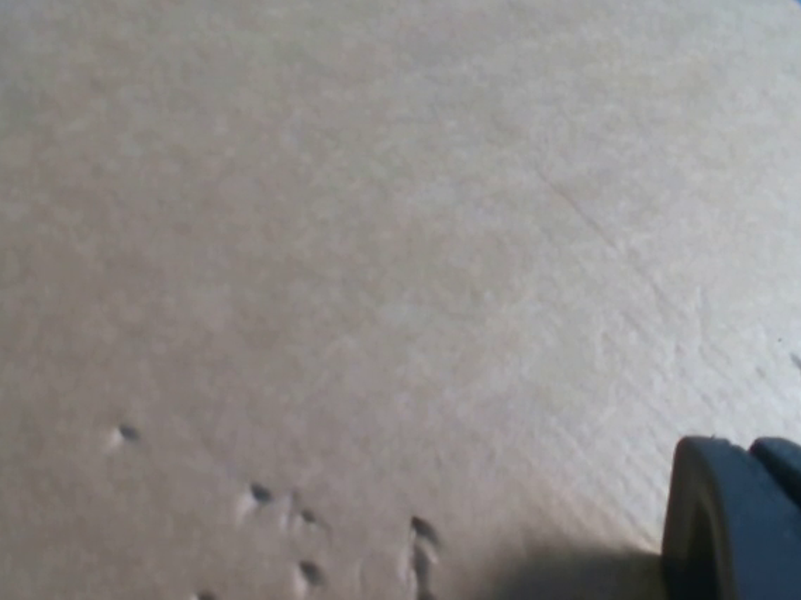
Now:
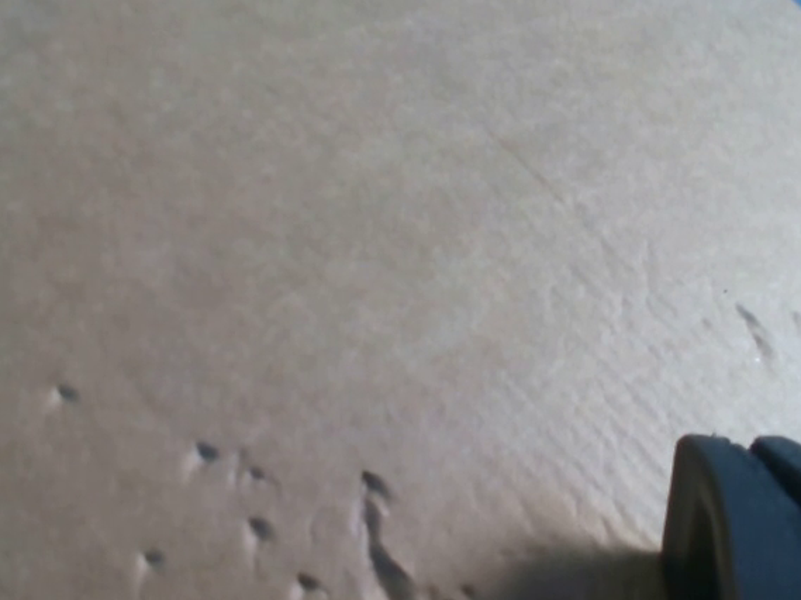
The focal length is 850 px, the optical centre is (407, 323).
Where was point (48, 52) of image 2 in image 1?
[118, 98]
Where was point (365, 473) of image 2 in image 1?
[414, 519]
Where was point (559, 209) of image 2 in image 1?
[611, 254]
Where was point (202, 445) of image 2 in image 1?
[255, 487]
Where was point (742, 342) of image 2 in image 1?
[797, 393]
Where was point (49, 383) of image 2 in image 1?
[111, 423]
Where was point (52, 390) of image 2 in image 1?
[114, 430]
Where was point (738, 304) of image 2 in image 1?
[792, 354]
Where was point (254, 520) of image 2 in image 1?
[304, 564]
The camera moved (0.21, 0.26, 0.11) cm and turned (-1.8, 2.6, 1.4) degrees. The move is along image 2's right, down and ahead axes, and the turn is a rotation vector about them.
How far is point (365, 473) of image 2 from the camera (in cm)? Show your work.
Match in image 1: (414, 519)
Lens distortion: small
With the camera's turn undone = (414, 519) rotated by (1.8, -2.6, -1.4) degrees = (380, 491)
Parallax in y = 491 - 473 = 18 px
Pixels from centre = 491 - 323 = 168 px
Depth = (focal length * move down - pixels from centre * move ahead) / parallax = (850 * 0.26 - 168 * 0.11) / 18 = (221 - 18.48) / 18 = 202.52 / 18 = 11.3 cm
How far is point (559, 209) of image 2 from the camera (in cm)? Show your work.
Match in image 1: (611, 254)
Lens distortion: small
With the camera's turn undone = (611, 254) rotated by (1.8, -2.6, -1.4) degrees = (569, 223)
Parallax in y = 223 - 209 = 14 px
Pixels from centre = 223 - 323 = -100 px
Depth = (focal length * move down - pixels from centre * move ahead) / parallax = (850 * 0.26 - (-100) * 0.11) / 14 = (221 - (-11)) / 14 = 232 / 14 = 16.6 cm
